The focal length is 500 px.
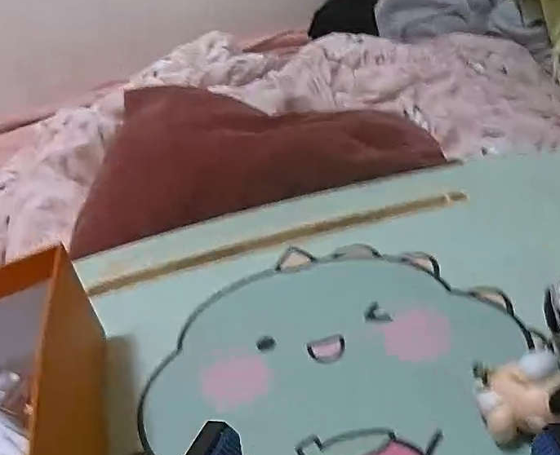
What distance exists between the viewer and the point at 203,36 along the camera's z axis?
118.7cm

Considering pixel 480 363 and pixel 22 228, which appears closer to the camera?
pixel 480 363

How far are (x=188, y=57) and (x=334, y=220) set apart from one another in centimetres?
89.2

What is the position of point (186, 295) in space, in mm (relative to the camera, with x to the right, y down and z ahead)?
(-59, 41, 311)

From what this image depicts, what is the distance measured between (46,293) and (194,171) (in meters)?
0.171

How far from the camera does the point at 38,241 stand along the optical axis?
59.4 cm

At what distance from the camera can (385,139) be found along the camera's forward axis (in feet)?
1.442

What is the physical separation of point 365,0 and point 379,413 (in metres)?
1.201

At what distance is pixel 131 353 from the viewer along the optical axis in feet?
0.899

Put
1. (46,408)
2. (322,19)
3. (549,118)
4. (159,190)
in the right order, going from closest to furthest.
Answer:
(46,408) < (159,190) < (549,118) < (322,19)

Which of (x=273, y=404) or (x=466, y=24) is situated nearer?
(x=273, y=404)

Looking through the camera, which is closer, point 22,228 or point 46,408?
point 46,408

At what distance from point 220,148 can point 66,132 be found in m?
0.560

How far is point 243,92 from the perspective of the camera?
69.1cm

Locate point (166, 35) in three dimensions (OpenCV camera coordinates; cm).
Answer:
(-32.9, -53.1, 130.0)

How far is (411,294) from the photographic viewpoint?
0.889 ft

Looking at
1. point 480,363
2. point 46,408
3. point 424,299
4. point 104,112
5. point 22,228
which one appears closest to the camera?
point 46,408

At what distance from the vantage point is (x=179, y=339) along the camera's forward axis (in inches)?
10.89

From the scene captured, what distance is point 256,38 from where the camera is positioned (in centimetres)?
133.0

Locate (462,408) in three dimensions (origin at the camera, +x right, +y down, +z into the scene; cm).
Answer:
(7.8, 7.8, 19.8)

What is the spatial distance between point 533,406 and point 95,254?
337 millimetres

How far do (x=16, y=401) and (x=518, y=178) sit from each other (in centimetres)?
37.6

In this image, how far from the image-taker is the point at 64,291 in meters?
0.233
